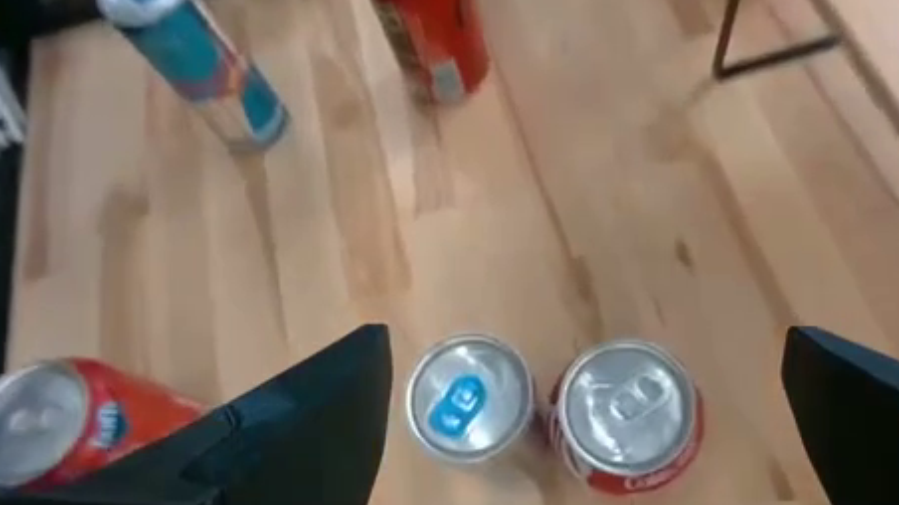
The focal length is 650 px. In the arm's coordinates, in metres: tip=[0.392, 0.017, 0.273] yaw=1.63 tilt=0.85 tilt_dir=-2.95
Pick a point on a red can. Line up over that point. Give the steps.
Red can: at (66, 412)
Going straight down, the gripper lands at: (631, 492)
Error right in the image ~ -0.242 m
Error up in the image ~ 0.031 m
Image right, in the arm's axes = (cos(yaw), sin(yaw)) = (cos(1.63), sin(1.63)) = (-0.059, 0.998)
Image up, in the arm's axes = (-sin(yaw), cos(yaw)) = (-0.998, -0.059)
Move = error right * image right + error up * image up = -0.242 * (-0.059, 0.998) + 0.031 * (-0.998, -0.059) = (-0.017, -0.243) m
Target = tip + move = (0.392, 0.017) + (-0.017, -0.243) = (0.375, -0.226) m
Distance to move = sqrt((-0.017)**2 + (-0.243)**2) = 0.244 m
Lined up before moving (within 0.02 m)? 0.244 >= 0.02, so no
